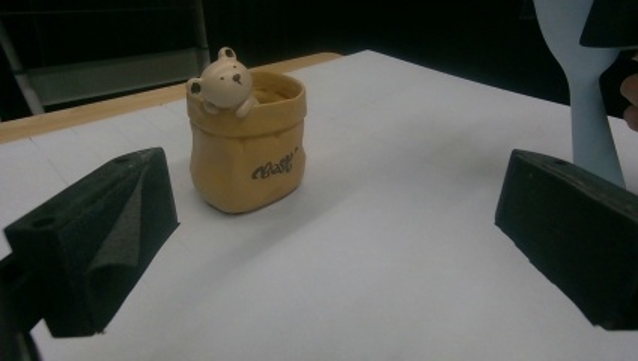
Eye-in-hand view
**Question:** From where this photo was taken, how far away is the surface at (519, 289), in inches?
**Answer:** I'd estimate 12 inches.

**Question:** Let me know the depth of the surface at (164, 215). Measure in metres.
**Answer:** Close to 0.08 metres.

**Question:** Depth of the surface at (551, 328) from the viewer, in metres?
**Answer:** It's 0.28 metres away.

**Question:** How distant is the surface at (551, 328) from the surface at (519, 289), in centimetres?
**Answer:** Roughly 4 centimetres in a straight line.

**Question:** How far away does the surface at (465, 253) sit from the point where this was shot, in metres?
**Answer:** I'd say 0.34 metres.

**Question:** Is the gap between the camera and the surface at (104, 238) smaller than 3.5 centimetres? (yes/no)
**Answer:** no

